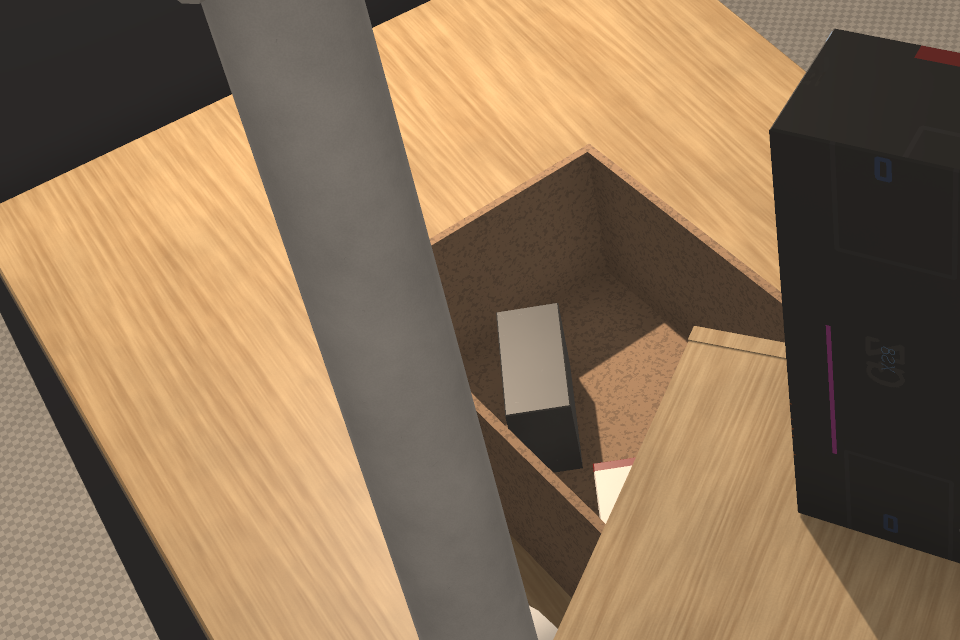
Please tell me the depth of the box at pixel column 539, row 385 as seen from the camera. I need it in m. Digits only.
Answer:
1.27
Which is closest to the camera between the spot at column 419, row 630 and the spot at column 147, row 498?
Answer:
spot at column 419, row 630
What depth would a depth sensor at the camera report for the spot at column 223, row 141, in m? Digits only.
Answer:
1.61
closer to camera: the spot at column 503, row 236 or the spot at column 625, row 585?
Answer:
spot at column 625, row 585
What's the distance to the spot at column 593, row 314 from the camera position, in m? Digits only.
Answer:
1.40
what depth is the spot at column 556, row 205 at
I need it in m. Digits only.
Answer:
1.35
